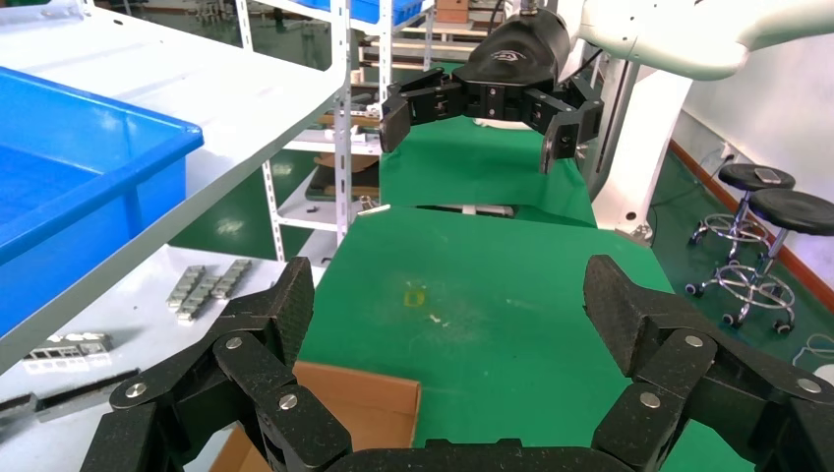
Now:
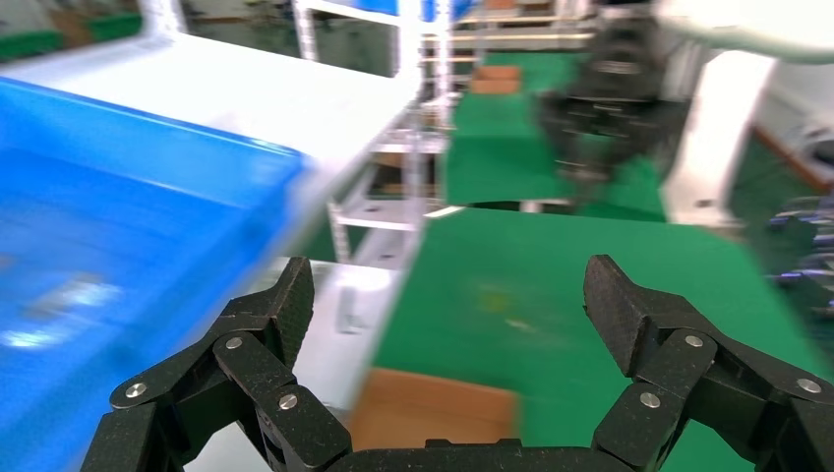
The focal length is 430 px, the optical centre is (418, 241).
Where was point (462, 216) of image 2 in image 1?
[390, 214]
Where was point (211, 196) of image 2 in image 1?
[103, 170]
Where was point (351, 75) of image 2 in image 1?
[279, 65]
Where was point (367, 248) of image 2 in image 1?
[306, 249]
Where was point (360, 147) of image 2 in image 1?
[279, 134]
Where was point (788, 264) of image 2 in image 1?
[706, 274]
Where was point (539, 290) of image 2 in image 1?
[462, 287]
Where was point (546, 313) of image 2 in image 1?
[466, 308]
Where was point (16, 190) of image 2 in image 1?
out of view
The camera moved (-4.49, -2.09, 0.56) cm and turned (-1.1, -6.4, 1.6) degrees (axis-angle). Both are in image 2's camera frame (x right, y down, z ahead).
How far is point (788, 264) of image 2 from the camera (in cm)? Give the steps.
In image 1: (706, 274)
Lens distortion: small
With the camera's turn undone = (706, 274) rotated by (1.1, 6.4, -1.6) degrees = (782, 259)
Shift in x = 782 - 788 = -6 px, too small to triangulate
Estimated depth ~ 210.4 cm
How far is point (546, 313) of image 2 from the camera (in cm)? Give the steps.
In image 1: (466, 308)
Lens distortion: small
With the camera's turn undone = (466, 308) rotated by (1.1, 6.4, -1.6) degrees = (517, 299)
Shift in x = 517 - 546 = -29 px
Pixels from centre = 517 - 418 = 99 px
Depth = (focal length * move right - pixels from centre * move ahead) / shift = (430 * (-4.49) - 99 * 0.56) / (-29) = (-1930.7 - 55.44) / (-29) = -1986.14 / (-29) = 68.5 cm
